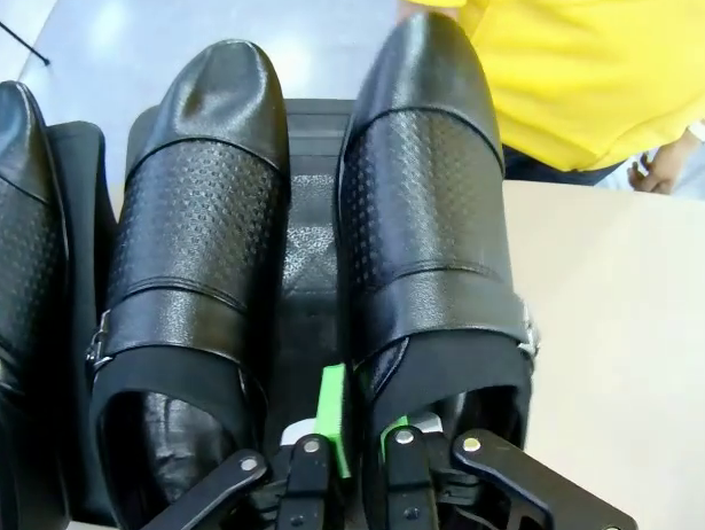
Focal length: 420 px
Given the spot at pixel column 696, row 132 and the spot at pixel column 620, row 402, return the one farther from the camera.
Out of the spot at pixel column 696, row 132 and the spot at pixel column 620, row 402, the one further from the camera is the spot at pixel column 696, row 132.
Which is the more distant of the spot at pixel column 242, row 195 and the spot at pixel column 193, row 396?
In this photo, of the spot at pixel column 242, row 195 and the spot at pixel column 193, row 396, the more distant one is the spot at pixel column 242, row 195.
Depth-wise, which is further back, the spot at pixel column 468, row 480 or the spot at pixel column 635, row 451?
In this photo, of the spot at pixel column 468, row 480 and the spot at pixel column 635, row 451, the more distant one is the spot at pixel column 635, row 451.
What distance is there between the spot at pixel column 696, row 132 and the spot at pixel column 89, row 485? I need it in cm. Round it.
The distance of the spot at pixel column 696, row 132 from the spot at pixel column 89, row 485 is about 76 centimeters.
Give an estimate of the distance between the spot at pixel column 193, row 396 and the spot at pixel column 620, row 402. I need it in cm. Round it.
distance from the spot at pixel column 193, row 396 to the spot at pixel column 620, row 402 is roughly 39 centimeters
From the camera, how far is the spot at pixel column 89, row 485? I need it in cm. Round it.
The depth of the spot at pixel column 89, row 485 is 20 centimeters.
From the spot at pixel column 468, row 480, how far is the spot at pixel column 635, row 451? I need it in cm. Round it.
From the spot at pixel column 468, row 480 to the spot at pixel column 635, row 451 it is 37 centimeters.
